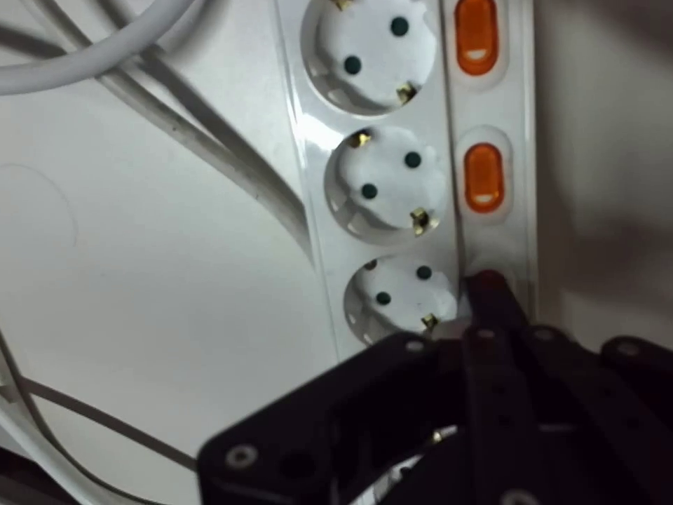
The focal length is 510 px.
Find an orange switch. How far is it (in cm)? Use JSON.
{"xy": [484, 44], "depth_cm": 14.6}
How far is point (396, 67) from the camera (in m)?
0.154
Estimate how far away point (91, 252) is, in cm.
22.8
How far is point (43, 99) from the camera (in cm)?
20.4
